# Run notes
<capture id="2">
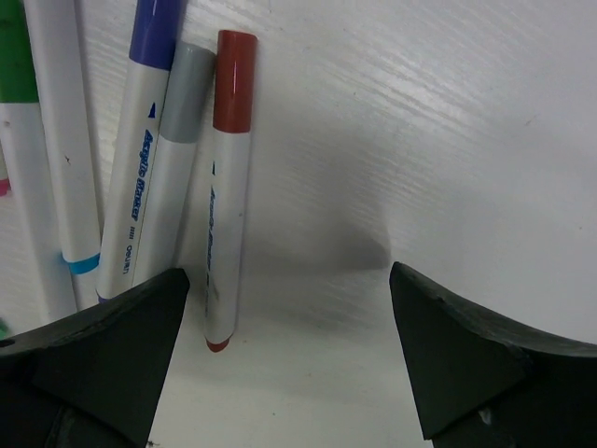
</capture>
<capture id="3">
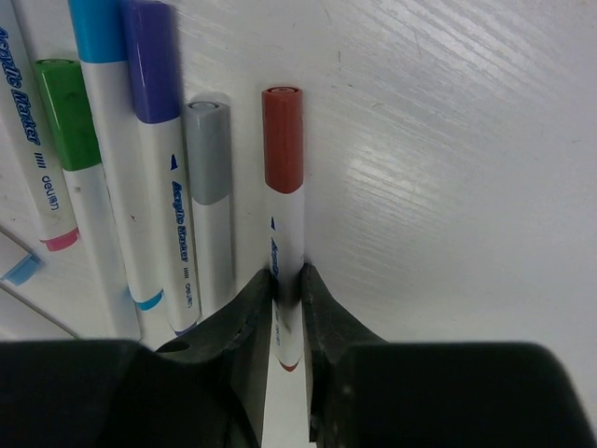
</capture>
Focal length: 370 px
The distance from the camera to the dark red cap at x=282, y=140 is 10.9 centimetres.
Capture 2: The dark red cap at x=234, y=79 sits 11.8 centimetres from the camera.
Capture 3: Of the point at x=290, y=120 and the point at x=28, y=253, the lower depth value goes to the point at x=290, y=120.
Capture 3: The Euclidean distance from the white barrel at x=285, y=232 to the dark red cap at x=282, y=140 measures 3.4 centimetres.
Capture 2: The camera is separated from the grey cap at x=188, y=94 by 12.1 centimetres.
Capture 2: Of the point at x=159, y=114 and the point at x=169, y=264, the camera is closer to the point at x=159, y=114.
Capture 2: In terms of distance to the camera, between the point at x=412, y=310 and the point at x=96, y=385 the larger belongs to the point at x=412, y=310.
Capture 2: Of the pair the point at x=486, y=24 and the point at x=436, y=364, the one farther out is the point at x=486, y=24.
